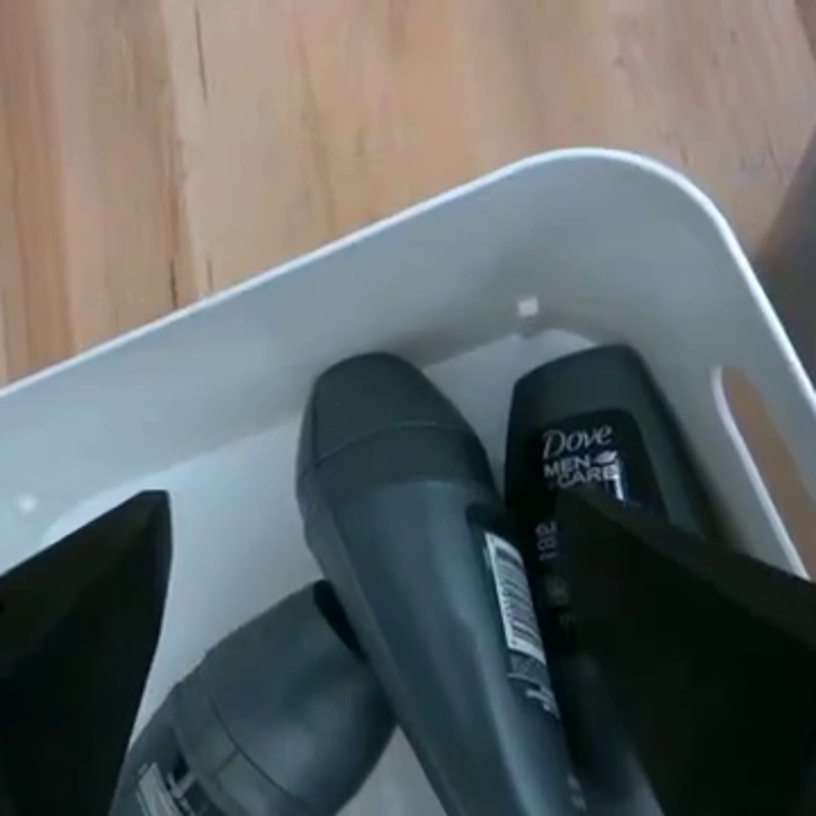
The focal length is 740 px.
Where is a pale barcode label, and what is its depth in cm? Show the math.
Position in the image: (508, 570)
Edges: (500, 537), (527, 656)
Size in the image = sqrt((527 - 500)^2 + (656 - 537)^2) = 122 px
Physical size: about 2.2 cm
Depth = focal length * physical size / size in the image = 740 * 2.2 / 122 = 13.3 cm
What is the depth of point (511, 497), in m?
0.167
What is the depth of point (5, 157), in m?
0.256
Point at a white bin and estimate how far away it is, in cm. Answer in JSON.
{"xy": [579, 241], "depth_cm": 14.2}
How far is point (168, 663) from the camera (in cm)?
20.7
